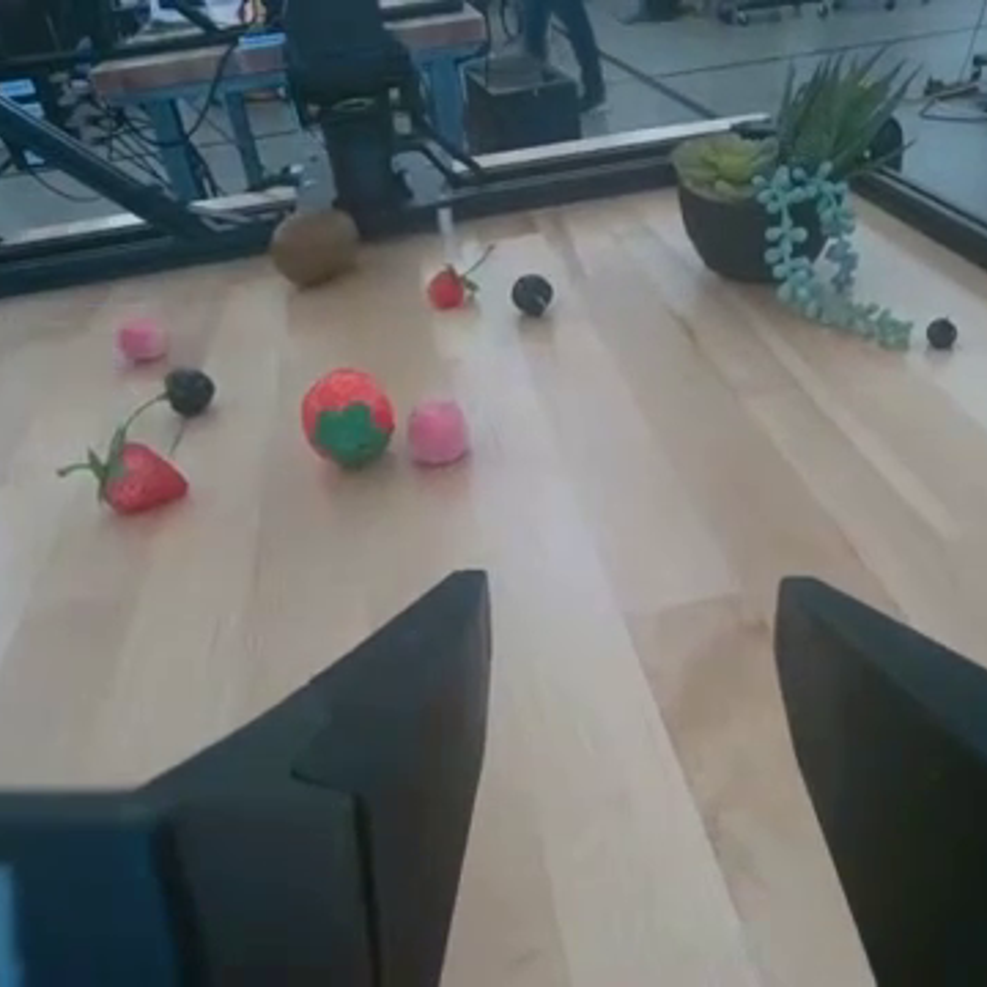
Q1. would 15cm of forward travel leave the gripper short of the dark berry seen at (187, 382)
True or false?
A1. True.

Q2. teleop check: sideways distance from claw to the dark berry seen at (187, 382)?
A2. Left by 0.202m.

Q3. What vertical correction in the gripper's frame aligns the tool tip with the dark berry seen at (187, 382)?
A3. Down by 0.057m.

